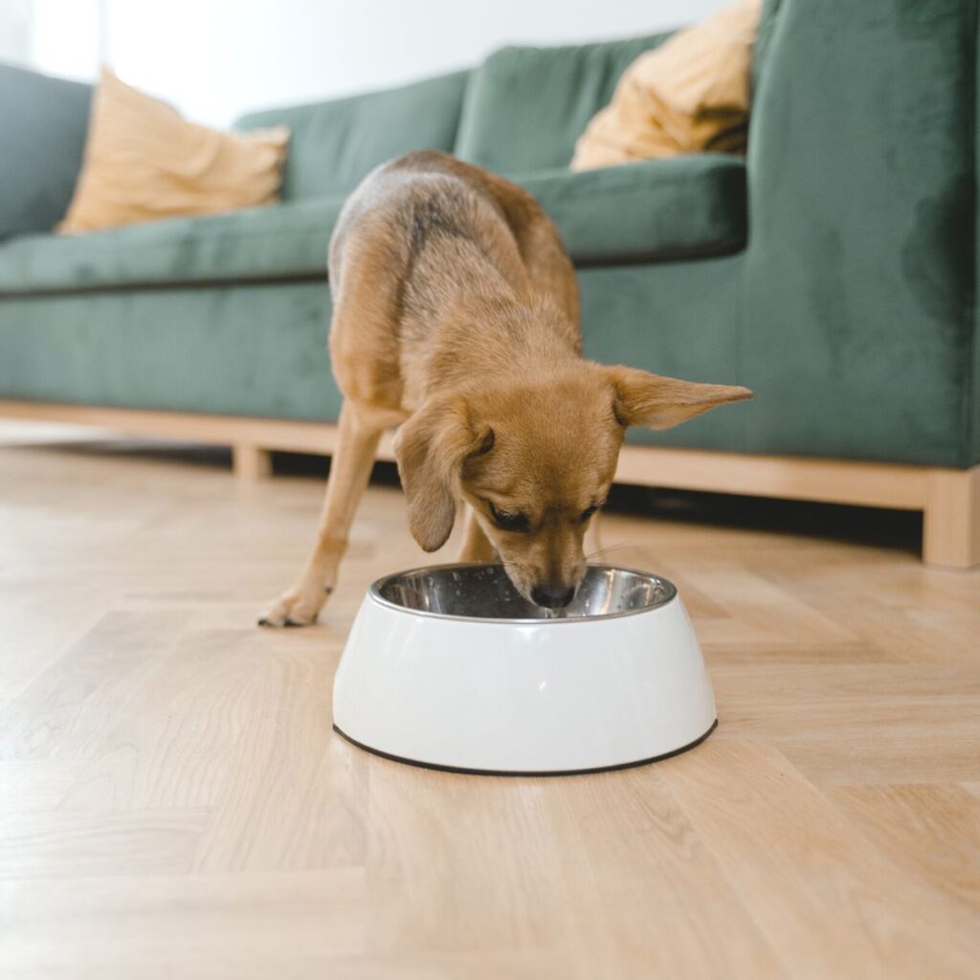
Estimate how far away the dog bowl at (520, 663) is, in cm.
110.4
